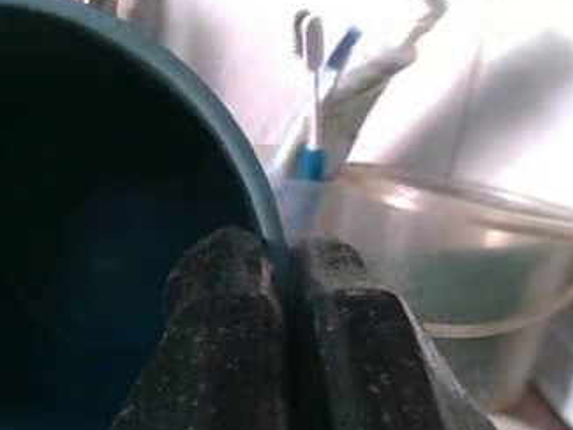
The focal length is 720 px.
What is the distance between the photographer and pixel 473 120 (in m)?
0.402

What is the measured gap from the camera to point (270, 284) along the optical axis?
0.080 m

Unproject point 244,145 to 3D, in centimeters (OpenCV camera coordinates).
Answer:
(-0.6, -1.0, 9.7)

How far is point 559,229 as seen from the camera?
1.025ft

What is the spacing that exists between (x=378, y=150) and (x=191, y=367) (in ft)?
1.193

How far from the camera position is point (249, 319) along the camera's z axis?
68 millimetres

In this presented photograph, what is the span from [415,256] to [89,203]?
6.88 inches

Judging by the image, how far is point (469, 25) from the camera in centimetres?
39.1

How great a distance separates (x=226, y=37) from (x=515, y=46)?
0.538ft

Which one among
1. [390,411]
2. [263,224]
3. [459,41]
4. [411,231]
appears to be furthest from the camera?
[459,41]

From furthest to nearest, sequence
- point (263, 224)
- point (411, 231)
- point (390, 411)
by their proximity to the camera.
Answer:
1. point (411, 231)
2. point (263, 224)
3. point (390, 411)

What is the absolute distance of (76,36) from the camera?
10.8 cm

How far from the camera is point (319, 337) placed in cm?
7.1

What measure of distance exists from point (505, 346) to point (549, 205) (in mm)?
106

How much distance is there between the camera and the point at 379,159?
0.417 m

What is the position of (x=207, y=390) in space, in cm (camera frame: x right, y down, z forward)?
(-0.7, 1.5, 6.0)

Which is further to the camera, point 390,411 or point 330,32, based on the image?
point 330,32

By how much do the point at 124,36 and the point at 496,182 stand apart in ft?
1.118

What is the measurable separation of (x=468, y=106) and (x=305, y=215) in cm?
11.3

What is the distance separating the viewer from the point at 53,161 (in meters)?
0.163

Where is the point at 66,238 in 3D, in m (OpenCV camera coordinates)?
(-0.055, 0.006, 0.171)

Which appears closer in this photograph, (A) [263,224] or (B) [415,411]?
(B) [415,411]
